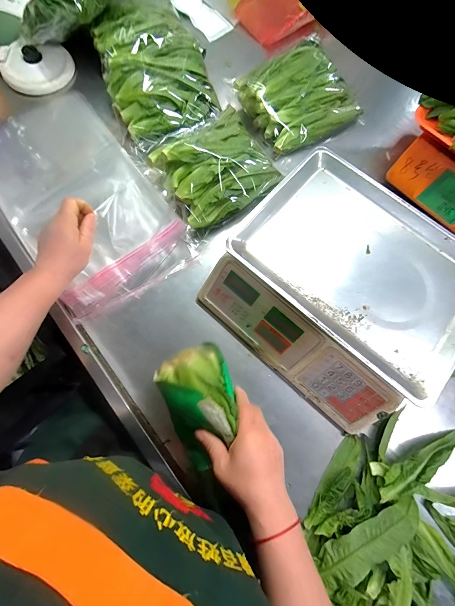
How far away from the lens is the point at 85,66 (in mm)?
589

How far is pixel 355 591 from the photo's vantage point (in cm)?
35.2

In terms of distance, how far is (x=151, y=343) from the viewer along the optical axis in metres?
0.457

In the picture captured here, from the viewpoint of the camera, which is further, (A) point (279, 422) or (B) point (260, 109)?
(B) point (260, 109)

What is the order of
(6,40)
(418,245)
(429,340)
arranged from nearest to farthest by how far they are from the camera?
1. (429,340)
2. (418,245)
3. (6,40)

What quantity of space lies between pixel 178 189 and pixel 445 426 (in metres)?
0.587

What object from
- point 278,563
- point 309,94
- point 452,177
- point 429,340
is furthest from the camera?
point 309,94

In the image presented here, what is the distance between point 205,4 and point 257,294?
0.748 metres

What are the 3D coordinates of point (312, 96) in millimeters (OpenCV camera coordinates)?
(166, -405, 530)

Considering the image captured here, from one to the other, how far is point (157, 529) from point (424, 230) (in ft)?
1.626

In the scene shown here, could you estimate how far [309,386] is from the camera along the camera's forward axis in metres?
0.424

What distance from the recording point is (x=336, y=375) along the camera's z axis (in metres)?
0.396

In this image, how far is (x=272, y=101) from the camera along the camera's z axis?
20.64 inches

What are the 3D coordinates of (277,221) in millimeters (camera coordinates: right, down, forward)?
(74, -120, 400)

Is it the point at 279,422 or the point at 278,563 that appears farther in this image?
the point at 279,422

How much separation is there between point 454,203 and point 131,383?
0.649 meters

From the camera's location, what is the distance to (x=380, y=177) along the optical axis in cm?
56.4

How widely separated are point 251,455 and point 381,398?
0.657ft

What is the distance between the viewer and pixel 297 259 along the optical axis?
1.306 ft

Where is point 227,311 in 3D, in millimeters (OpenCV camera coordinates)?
(0, 14, 447)

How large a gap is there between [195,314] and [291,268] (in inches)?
7.19

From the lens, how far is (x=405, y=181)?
516 millimetres
